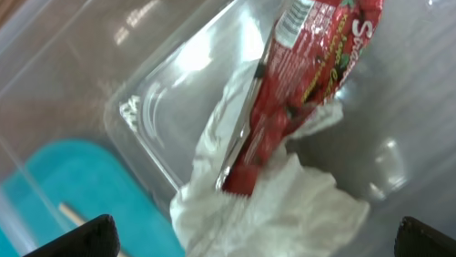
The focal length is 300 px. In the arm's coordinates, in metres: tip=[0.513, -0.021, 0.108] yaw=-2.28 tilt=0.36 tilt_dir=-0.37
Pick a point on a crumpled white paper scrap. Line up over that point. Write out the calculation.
Crumpled white paper scrap: at (267, 211)
Spot straight below the gripper: (271, 177)
Error right in the picture ≈ -0.002 m
Error up in the picture ≈ -0.020 m
Picture right, in the arm's axes = (cos(yaw), sin(yaw)) = (cos(-2.28), sin(-2.28)) = (-0.651, -0.759)
Picture up, in the arm's axes = (-sin(yaw), cos(yaw)) = (0.759, -0.651)
Move = error right × picture right + error up × picture up = -0.002 × (-0.651, -0.759) + (-0.020) × (0.759, -0.651) = (-0.014, 0.015) m
Goal = tip + move = (0.513, -0.021) + (-0.014, 0.015) = (0.499, -0.006) m
Distance to move = √((-0.014)² + 0.015²) = 0.021 m
Lined up already (within 0.02 m)? 0.021 ≥ 0.02, so no
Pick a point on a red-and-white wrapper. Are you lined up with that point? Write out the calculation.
Red-and-white wrapper: at (308, 61)
Spot straight below the gripper: (271, 177)
Error right in the picture ≈ 0.019 m
Error up in the picture ≈ 0.062 m
Picture right, in the arm's axes = (cos(yaw), sin(yaw)) = (cos(-2.28), sin(-2.28)) = (-0.651, -0.759)
Picture up, in the arm's axes = (-sin(yaw), cos(yaw)) = (0.759, -0.651)
Move = error right × picture right + error up × picture up = 0.019 × (-0.651, -0.759) + 0.062 × (0.759, -0.651) = (0.035, -0.055) m
Goal = tip + move = (0.513, -0.021) + (0.035, -0.055) = (0.548, -0.076) m
Distance to move = √(0.035² + (-0.055)²) = 0.065 m
Lined up (within 0.02 m)? 0.065 ≥ 0.02, so no
